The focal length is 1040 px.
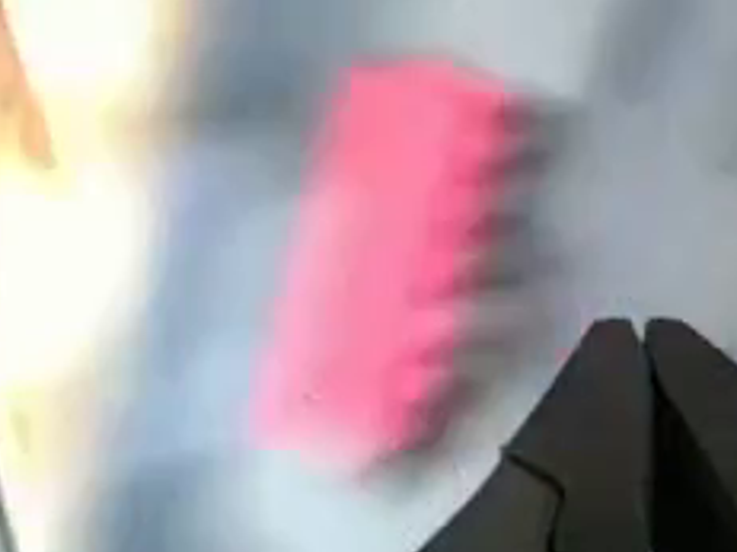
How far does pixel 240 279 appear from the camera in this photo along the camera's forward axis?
0.259 metres

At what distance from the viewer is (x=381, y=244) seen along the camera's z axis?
186 mm

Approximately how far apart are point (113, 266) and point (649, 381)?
24.4 centimetres

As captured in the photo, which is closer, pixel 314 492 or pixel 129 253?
pixel 314 492

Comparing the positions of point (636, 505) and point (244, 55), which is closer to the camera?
point (636, 505)

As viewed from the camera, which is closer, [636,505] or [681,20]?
[636,505]

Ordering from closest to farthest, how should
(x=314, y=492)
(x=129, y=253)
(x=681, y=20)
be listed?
(x=681, y=20)
(x=314, y=492)
(x=129, y=253)

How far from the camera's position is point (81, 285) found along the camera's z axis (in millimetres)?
329

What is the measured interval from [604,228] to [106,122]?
0.638ft

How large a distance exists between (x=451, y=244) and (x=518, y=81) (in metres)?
0.032

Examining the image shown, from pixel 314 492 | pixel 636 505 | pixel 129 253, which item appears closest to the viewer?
pixel 636 505

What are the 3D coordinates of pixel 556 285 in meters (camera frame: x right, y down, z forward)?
(0.032, 0.002, 0.176)

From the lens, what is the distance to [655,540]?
0.299 ft

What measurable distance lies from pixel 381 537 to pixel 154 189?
0.416 ft

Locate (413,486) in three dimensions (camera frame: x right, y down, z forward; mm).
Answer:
(9, 41, 205)

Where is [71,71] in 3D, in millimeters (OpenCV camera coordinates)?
(-91, -64, 343)

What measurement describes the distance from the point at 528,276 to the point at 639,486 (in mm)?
113

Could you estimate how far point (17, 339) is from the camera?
36.7cm

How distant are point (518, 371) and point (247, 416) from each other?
9.0cm

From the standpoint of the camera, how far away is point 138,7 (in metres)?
0.309

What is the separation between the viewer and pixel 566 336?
174 millimetres

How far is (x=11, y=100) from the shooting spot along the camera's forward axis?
383 millimetres

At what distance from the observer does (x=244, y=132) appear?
0.856 feet
